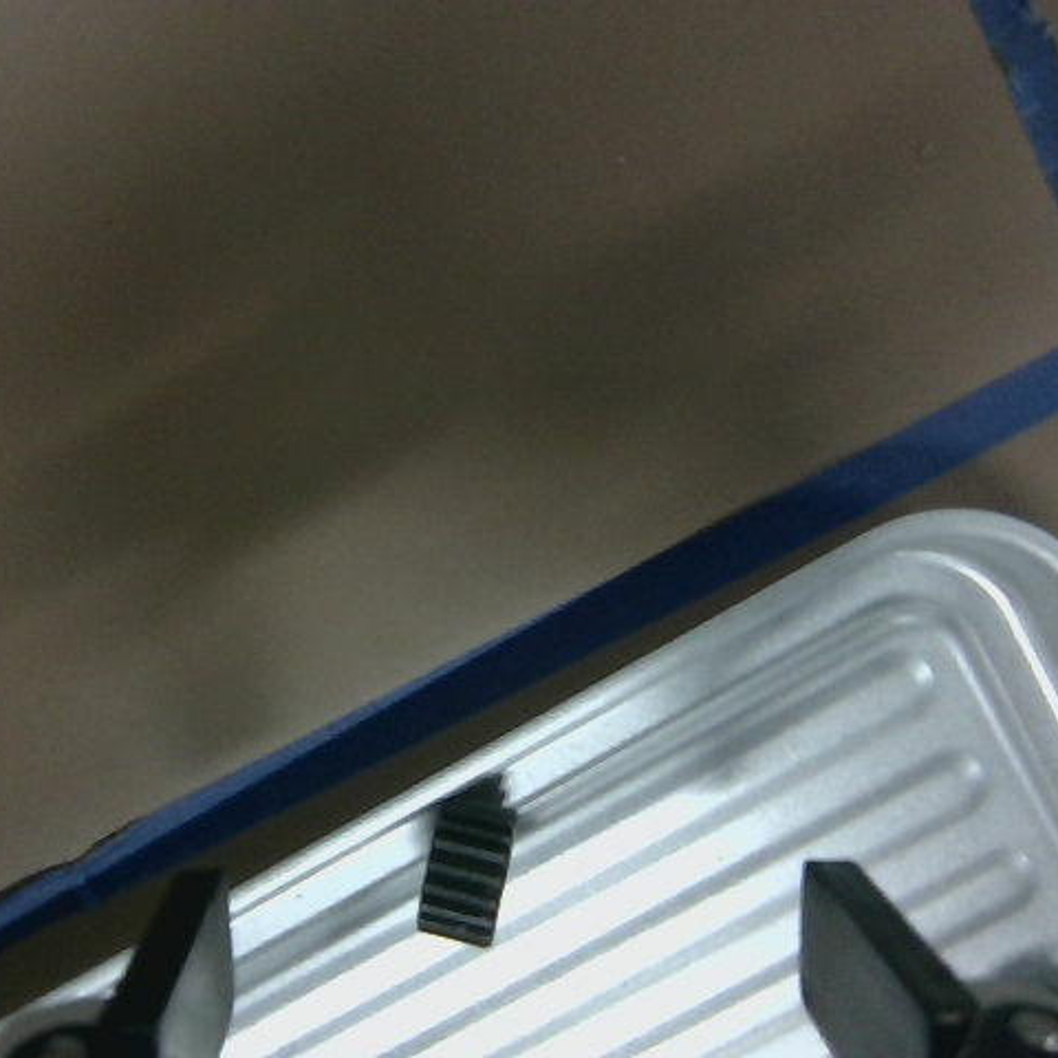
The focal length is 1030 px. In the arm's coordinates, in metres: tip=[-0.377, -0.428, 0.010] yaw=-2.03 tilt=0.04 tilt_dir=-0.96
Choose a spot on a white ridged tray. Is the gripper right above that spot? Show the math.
White ridged tray: pixel (911, 710)
Where the gripper would land: (509, 898)
Offset right in the image ≈ 0.069 m
Offset up in the image ≈ 0.025 m
Image right, in the arm's axes = (cos(yaw), sin(yaw)) = (cos(-2.03), sin(-2.03)) = (-0.443, -0.896)
Image up, in the arm's axes = (-sin(yaw), cos(yaw)) = (0.896, -0.443)
Move = offset right * image right + offset up * image up = 0.069 * (-0.443, -0.896) + 0.025 * (0.896, -0.443) = (-0.008, -0.073) m
Target = tip + move = (-0.377, -0.428) + (-0.008, -0.073) = (-0.385, -0.501) m
Distance to move = sqrt((-0.008)^2 + (-0.073)^2) = 0.073 m
Lined up (within 0.02 m)? 0.073 >= 0.02, so no
